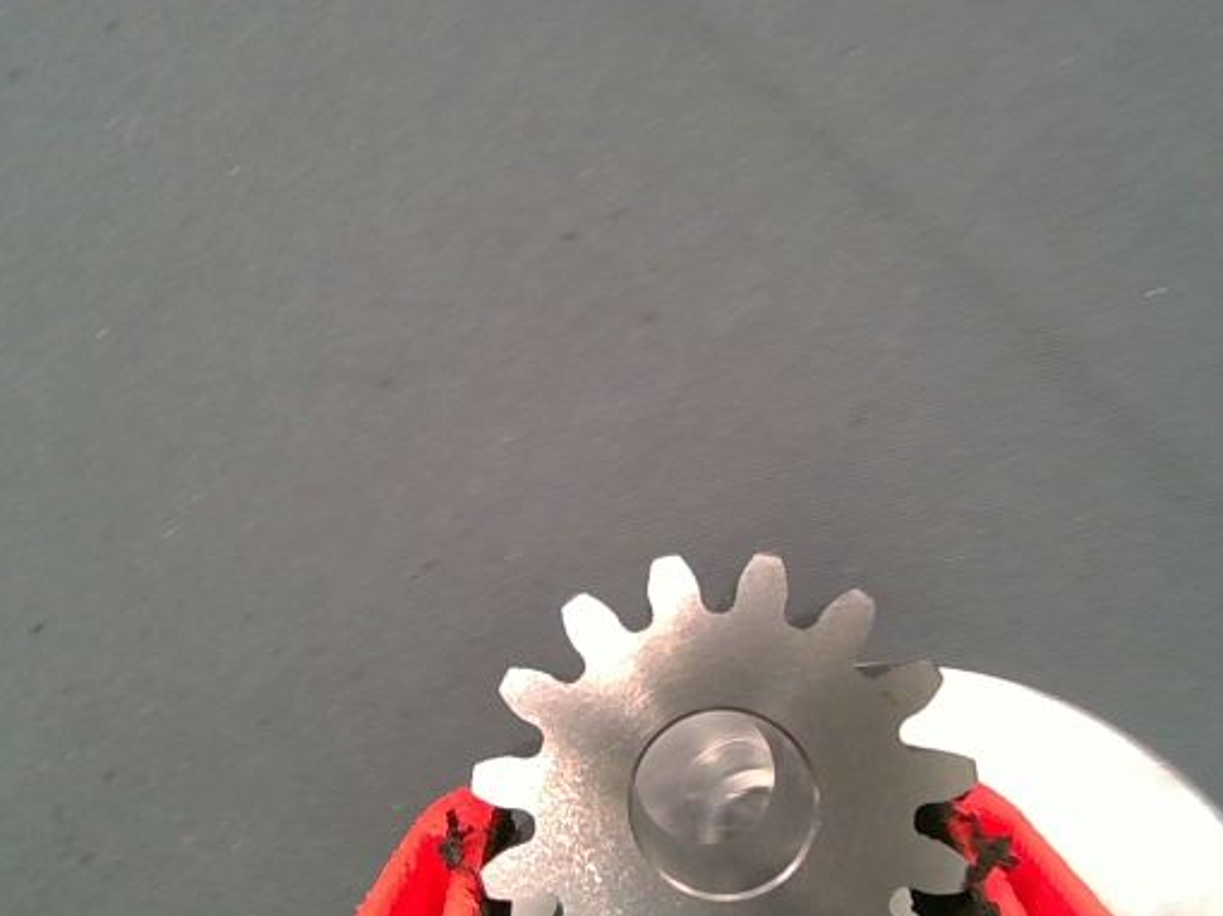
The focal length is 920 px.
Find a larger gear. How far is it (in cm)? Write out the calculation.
Pixel: (723, 790)
Opposite edges: (499, 759), (953, 852)
Apparent size = √((953 − 499)² + (852 − 759)²) = 463 px
Real size ≈ 3.8 cm
Depth = focal length × real size / apparent size = 920 × 3.8 / 463 = 7.6 cm
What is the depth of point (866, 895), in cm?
7.5
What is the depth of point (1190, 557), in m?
0.150
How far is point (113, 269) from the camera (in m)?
0.158
